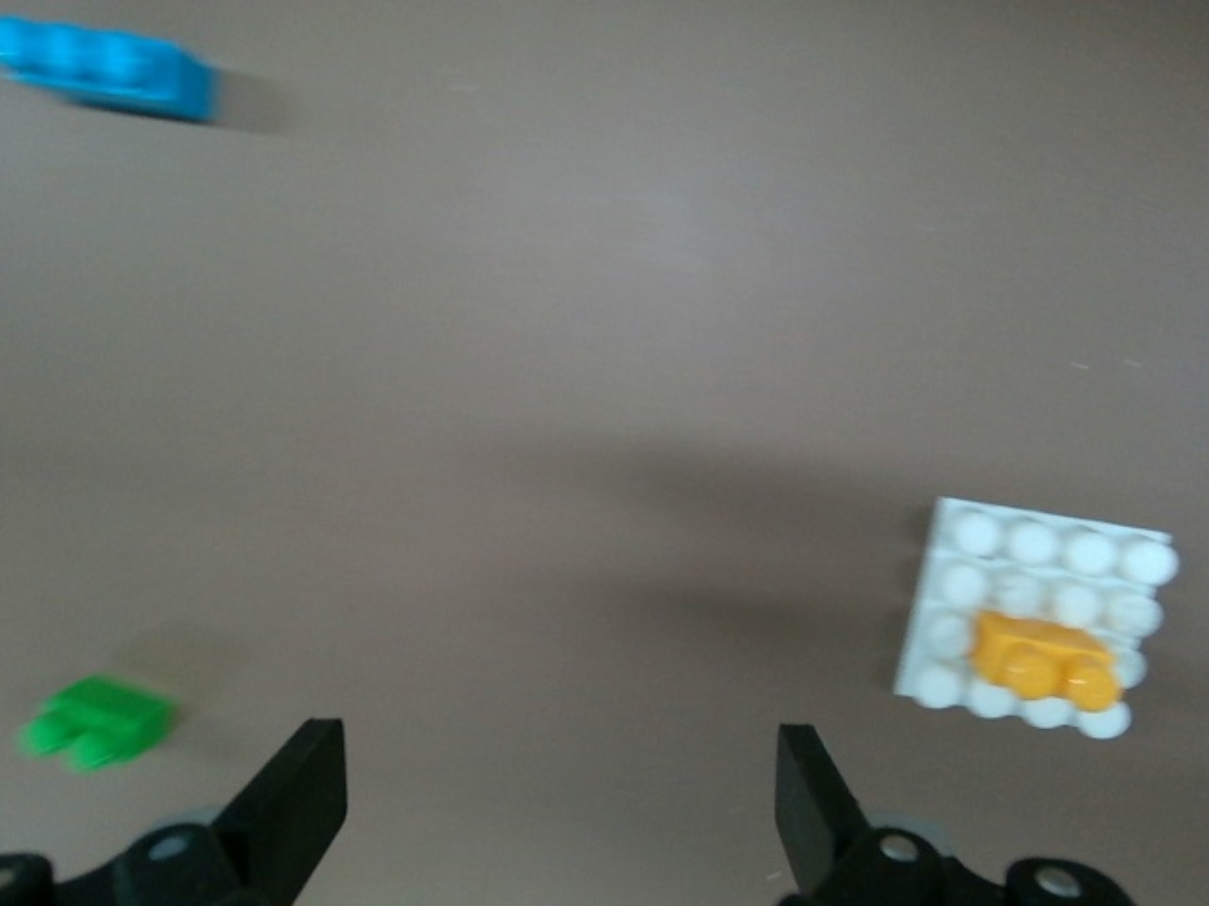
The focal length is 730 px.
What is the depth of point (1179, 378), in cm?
40.2
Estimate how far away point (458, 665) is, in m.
0.493
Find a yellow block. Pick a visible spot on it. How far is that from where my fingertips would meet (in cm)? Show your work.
Where the fingertips would meet: at (564, 737), depth ≈ 16.4 cm
Yellow block: at (1039, 659), depth ≈ 39.8 cm
Ahead = object depth - fingertip depth = 39.8 - 16.4 = 23.4 cm
Right of the fingertips ≈ 24.6 cm
Down from the fingertips ≈ 4.7 cm
Straight-line distance = sqrt(ahead^2 + right^2 + down^2) = sqrt(23.4^2 + 24.6^2 + 4.7^2) = 34.3 cm
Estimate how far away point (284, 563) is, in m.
0.493
